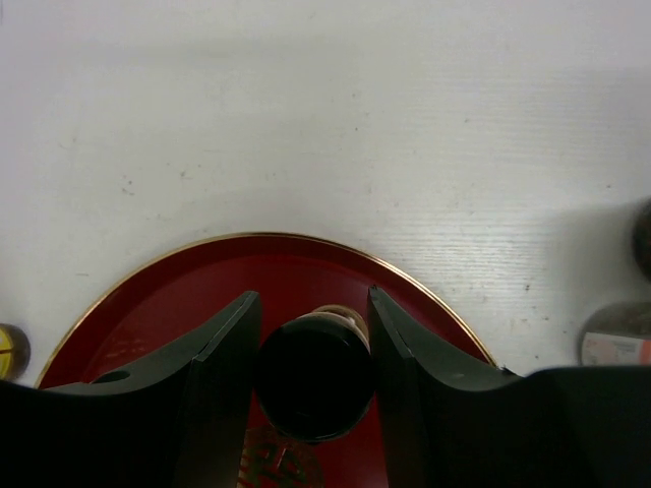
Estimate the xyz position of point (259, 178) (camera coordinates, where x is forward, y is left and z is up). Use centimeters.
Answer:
(27.0, 4.5, 4.7)

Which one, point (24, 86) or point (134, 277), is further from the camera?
point (24, 86)

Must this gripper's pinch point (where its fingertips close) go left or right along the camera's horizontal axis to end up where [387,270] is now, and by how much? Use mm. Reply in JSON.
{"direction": "right", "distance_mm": 39}

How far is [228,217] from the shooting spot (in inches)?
10.56

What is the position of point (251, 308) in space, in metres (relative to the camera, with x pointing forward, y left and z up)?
(0.131, 0.025, -0.020)

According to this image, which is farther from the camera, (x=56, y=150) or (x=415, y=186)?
(x=56, y=150)

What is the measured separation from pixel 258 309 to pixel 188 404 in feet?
0.240

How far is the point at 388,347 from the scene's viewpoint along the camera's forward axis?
10.2cm

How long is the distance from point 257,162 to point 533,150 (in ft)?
0.584

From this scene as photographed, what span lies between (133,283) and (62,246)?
7.9 cm

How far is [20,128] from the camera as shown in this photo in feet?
0.984

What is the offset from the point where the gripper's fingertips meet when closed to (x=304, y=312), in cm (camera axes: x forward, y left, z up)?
(10.0, 0.9, -2.1)

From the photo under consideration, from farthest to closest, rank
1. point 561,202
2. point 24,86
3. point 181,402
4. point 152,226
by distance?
1. point 24,86
2. point 152,226
3. point 561,202
4. point 181,402

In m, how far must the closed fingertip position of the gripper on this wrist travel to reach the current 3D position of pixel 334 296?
0.100

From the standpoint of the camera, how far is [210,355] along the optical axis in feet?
0.287

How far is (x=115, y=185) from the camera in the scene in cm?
28.2

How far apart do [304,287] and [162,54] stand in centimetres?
20.5

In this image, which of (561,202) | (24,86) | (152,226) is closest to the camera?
(561,202)

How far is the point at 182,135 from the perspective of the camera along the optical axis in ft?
0.924

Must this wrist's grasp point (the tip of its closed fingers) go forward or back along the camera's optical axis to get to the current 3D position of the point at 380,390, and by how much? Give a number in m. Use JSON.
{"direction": "back", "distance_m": 0.030}

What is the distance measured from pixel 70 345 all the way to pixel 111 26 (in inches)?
9.36

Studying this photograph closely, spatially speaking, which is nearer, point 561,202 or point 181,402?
point 181,402

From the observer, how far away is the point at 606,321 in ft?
0.743

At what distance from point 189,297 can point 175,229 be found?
4.8cm

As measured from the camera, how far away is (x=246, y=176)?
27.1 cm

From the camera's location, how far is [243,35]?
28.8 cm

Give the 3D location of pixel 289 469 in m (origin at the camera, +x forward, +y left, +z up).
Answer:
(0.236, 0.023, -0.132)
